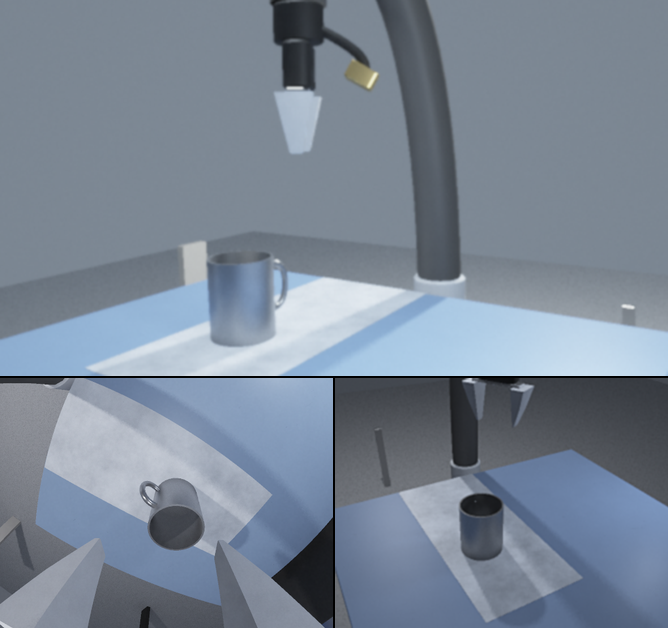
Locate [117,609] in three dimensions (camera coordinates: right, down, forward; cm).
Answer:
(-77.0, 163.0, 232.6)

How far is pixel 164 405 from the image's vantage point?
29.2cm

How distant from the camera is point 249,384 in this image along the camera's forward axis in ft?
0.849

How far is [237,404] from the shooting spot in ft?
0.920

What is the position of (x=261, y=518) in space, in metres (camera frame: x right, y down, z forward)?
(0.233, 0.037, 0.395)

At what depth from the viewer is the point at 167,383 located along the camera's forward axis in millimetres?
272

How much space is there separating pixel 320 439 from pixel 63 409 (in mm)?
569

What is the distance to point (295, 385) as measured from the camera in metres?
0.242

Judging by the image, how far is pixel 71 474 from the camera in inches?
14.14

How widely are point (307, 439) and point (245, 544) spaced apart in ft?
1.015

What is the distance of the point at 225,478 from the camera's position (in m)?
0.352

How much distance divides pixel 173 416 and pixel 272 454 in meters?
0.217

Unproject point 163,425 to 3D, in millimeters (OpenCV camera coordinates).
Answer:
(-6, -143, 309)

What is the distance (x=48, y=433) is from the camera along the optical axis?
45.97 inches

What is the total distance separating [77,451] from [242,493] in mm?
366

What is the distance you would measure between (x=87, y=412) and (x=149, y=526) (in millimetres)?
251

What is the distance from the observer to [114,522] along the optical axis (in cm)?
41.6
